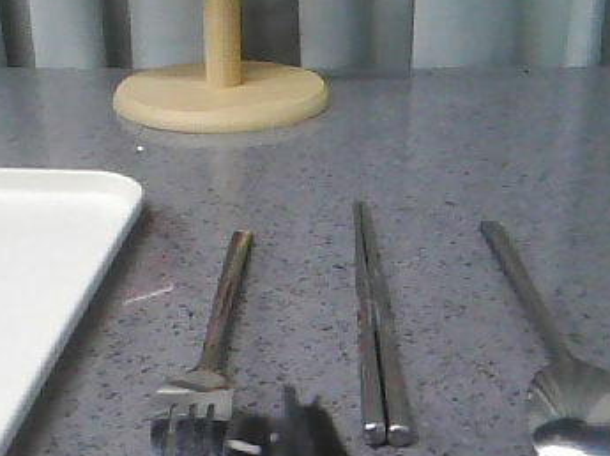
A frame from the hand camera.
**Question:** How far back from the lens is the spot at (327,274), in centimeters?
**Answer:** I'd estimate 36.4 cm.

**Question:** The spot at (30,416) vs the spot at (577,246): is the first one farther from the camera?
**Answer:** no

**Question:** I need the actual distance from the spot at (207,446) to the spot at (30,416), not the on-screen one. Report lengths in centimeters.
**Answer:** roughly 6.1 cm

**Question:** Where along the depth axis is the spot at (480,418), counting from the camera, in centimeters?
**Answer:** That's 27.4 cm.

**Question:** Compute the depth difference, the spot at (2,140) minus the spot at (207,446). Report lengths in centimeters.
**Answer:** The spot at (2,140) sits 27.3 cm further back.

**Question:** distance camera the spot at (591,234)
Report lengths in centimeters.
**Answer:** I'd say 40.2 cm.

